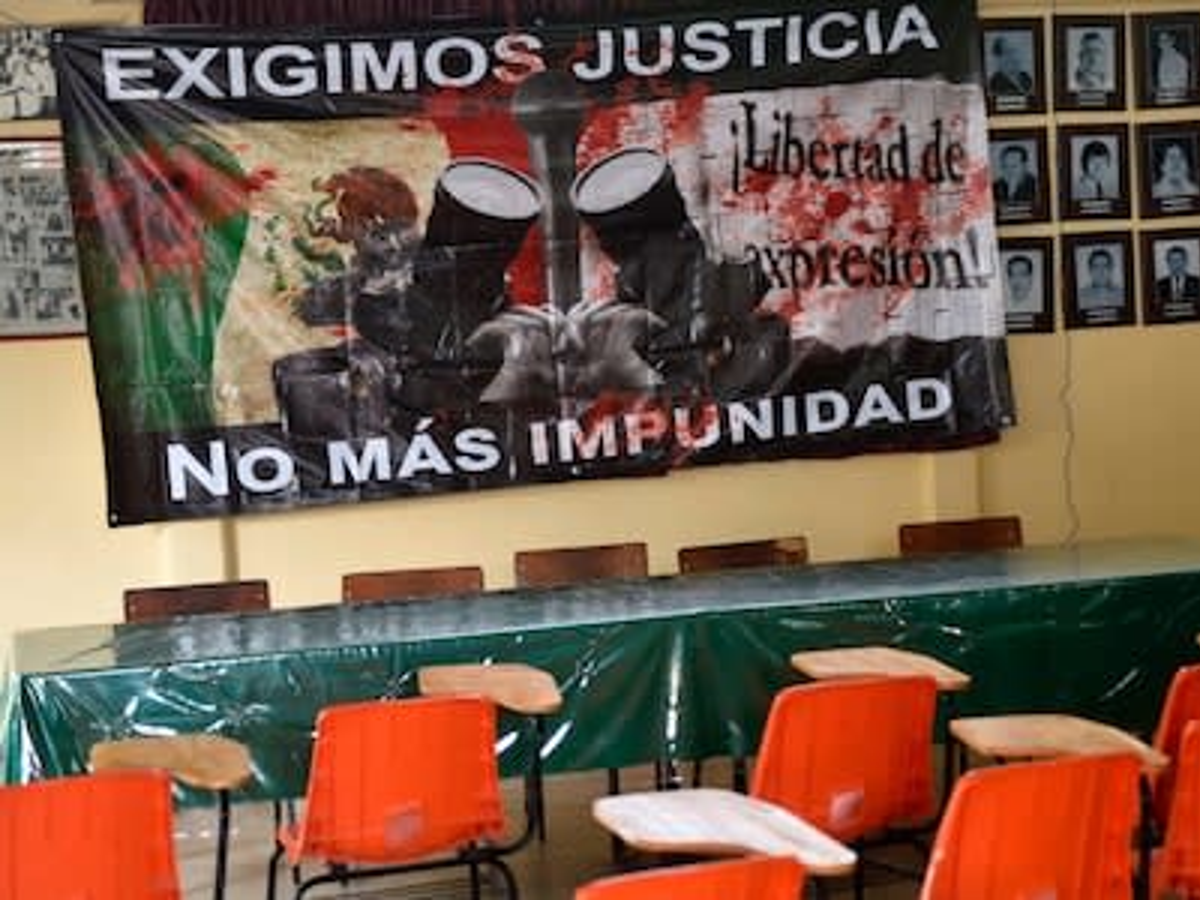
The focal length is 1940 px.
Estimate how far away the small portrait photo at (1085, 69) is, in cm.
777.3
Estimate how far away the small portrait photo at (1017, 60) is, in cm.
771.1
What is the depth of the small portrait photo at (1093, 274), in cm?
783.2
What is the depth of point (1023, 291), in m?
7.773
